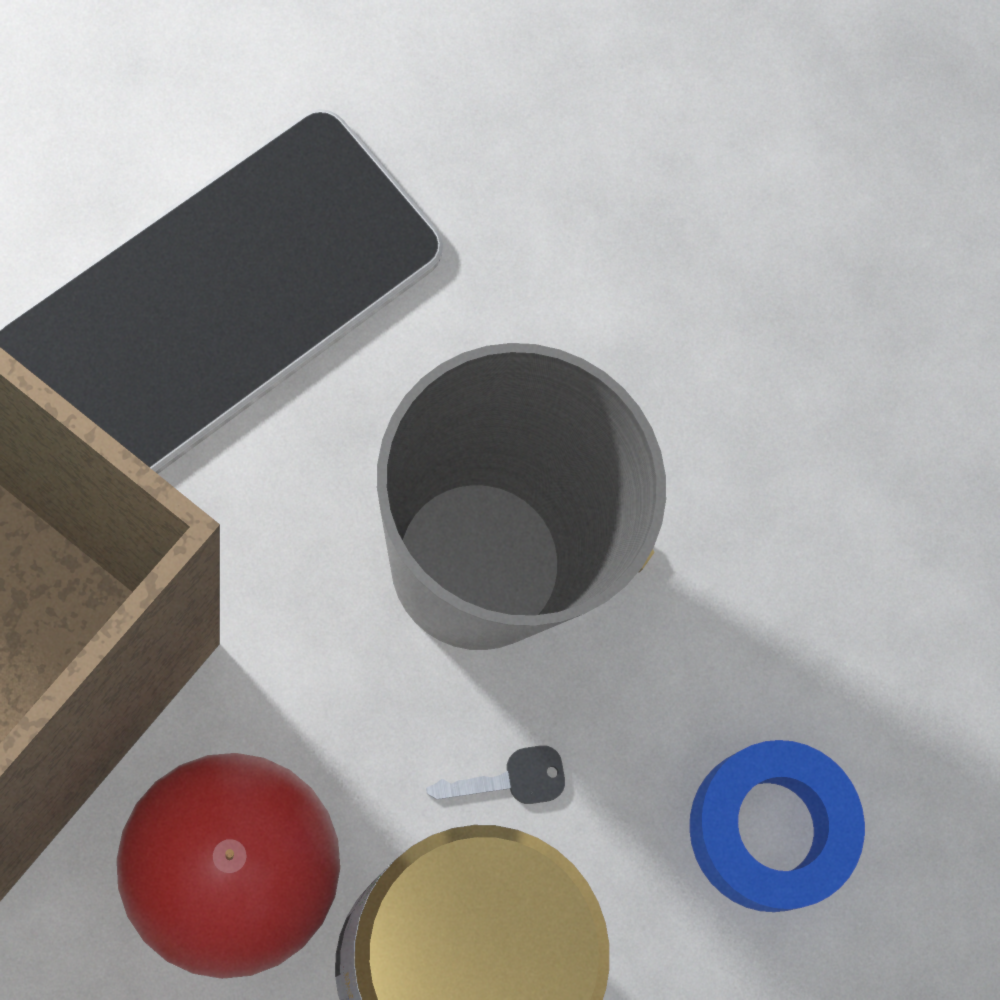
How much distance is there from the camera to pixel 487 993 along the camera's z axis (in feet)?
1.870

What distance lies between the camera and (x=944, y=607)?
2.411ft

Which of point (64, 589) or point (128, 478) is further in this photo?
point (64, 589)

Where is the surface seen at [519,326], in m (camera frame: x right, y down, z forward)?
(0.007, -0.064, 0.741)

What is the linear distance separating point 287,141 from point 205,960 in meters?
0.299

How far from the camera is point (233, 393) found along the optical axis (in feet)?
2.333

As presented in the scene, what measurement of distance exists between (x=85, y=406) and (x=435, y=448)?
0.129 m

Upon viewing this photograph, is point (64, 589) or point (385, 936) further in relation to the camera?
point (64, 589)

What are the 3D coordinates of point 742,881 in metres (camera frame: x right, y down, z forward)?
(0.082, 0.129, 0.680)

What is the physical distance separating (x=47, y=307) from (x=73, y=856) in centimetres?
19.2

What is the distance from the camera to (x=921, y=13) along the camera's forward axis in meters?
0.798

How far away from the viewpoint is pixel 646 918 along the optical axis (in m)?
0.691

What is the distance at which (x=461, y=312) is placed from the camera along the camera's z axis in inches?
29.10

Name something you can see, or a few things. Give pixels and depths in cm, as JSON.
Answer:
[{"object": "key", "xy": [516, 778], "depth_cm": 69.5}, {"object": "cup", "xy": [516, 493], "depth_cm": 71.8}]

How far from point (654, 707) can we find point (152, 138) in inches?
10.93

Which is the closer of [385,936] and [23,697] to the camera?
[385,936]

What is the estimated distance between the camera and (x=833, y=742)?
28.20 inches

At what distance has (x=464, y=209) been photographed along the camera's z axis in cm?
75.0
